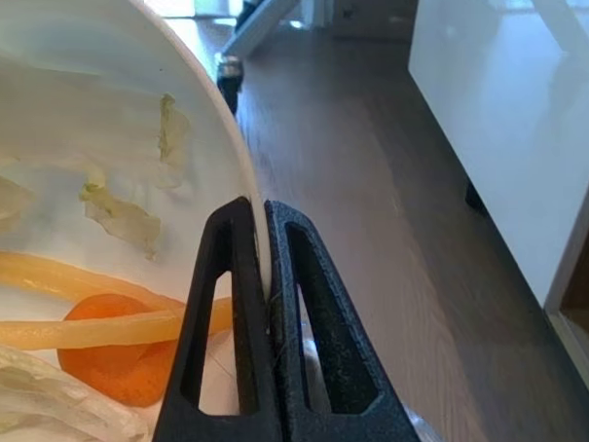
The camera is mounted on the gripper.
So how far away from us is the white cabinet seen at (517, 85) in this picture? 69.7 cm
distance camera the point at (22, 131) 14.9 cm
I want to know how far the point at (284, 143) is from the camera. 111.6 cm
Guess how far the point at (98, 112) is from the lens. 14.7 cm
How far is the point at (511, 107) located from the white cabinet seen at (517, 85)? 2.4 cm
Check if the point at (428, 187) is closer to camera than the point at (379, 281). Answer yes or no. No
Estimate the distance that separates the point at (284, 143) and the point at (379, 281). 39.1 cm
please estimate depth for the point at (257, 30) 106.6 cm
